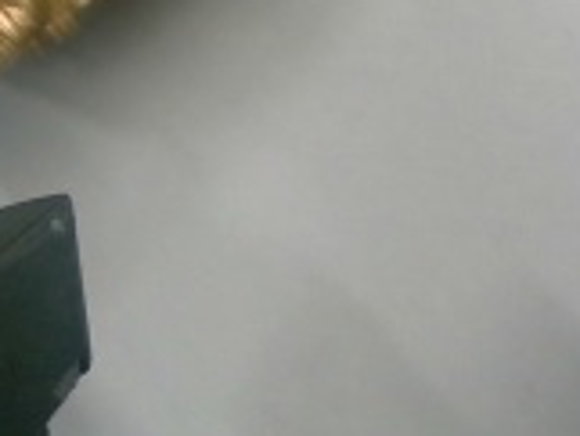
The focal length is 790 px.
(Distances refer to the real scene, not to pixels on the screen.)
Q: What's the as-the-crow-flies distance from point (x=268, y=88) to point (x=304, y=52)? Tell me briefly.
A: Around 1 centimeter, point to point.
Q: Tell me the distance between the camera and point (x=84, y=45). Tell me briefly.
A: About 16 centimeters from the camera.
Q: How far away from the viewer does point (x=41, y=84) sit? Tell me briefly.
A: Depth: 15 centimeters.
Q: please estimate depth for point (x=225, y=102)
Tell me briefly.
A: Roughly 15 centimeters from the viewpoint.
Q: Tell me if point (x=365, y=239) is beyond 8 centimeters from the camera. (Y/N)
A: Y
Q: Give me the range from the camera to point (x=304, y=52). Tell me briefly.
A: Roughly 15 centimeters.
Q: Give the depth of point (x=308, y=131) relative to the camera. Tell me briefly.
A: Close to 15 centimeters.
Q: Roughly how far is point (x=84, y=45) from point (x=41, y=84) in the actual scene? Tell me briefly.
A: About 1 centimeter, straight-line.
